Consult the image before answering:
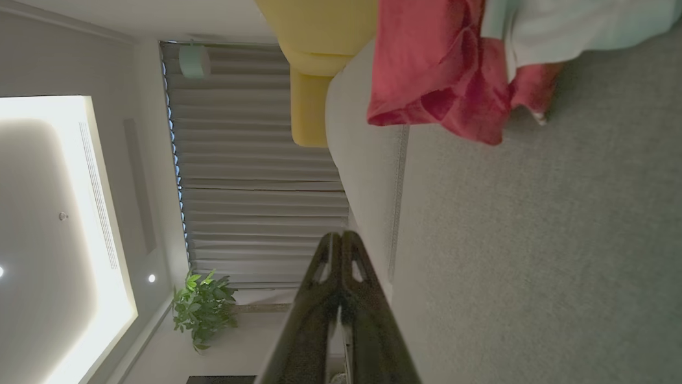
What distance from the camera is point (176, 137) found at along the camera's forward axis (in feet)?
11.84

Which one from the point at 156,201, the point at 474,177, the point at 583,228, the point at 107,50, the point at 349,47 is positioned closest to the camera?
the point at 583,228

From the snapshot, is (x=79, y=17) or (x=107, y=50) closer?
(x=79, y=17)

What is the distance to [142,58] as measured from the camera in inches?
131.00

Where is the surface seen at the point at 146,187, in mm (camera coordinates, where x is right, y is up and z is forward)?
(-2204, 48, 3576)

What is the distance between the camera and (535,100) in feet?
0.46

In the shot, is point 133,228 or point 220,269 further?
point 220,269

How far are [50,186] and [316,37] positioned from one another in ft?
7.95

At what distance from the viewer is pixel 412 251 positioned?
0.34m

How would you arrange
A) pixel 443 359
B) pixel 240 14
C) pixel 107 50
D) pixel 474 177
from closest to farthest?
pixel 474 177
pixel 443 359
pixel 240 14
pixel 107 50

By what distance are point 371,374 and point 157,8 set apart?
2600 mm

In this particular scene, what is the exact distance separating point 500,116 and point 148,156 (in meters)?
4.11

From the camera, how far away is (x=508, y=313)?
175 millimetres

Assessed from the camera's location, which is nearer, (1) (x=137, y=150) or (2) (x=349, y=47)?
(2) (x=349, y=47)

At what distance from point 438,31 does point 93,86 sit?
11.368 feet

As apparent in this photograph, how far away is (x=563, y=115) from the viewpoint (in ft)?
0.48

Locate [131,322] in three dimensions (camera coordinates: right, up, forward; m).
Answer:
(-2.144, -1.332, 3.104)

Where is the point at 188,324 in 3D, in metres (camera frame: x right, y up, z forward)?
(-1.641, -1.422, 3.308)

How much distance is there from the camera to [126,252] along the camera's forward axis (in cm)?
316.5

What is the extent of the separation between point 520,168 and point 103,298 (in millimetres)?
3689

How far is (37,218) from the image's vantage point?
84.53 inches

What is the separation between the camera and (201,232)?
3.94 m

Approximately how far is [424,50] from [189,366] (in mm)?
3624
